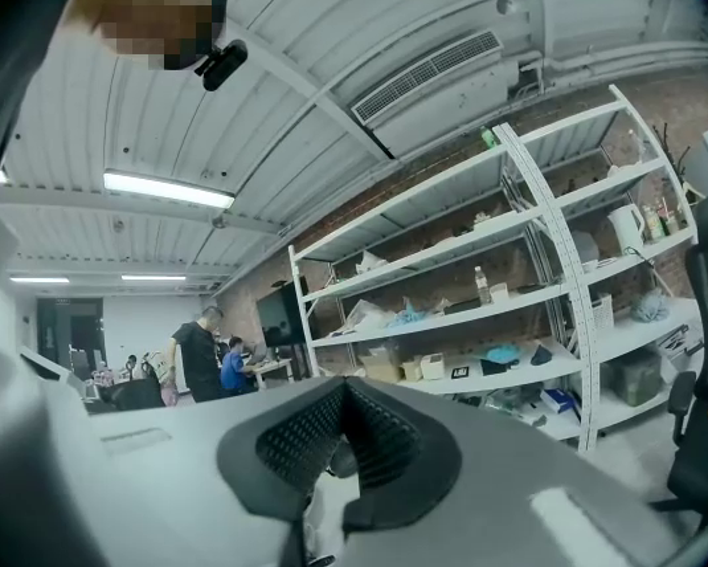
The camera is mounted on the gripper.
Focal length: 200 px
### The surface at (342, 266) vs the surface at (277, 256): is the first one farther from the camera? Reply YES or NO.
NO

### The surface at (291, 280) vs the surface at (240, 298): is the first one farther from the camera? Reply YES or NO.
NO

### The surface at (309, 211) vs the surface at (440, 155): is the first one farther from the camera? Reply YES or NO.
YES

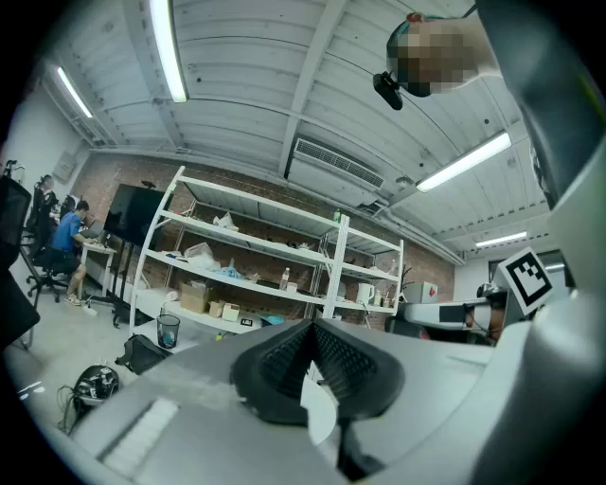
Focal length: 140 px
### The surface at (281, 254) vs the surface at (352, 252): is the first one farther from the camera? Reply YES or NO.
NO

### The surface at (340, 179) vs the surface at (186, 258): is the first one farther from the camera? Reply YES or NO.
YES

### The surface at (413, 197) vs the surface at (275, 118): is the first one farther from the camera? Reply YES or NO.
YES

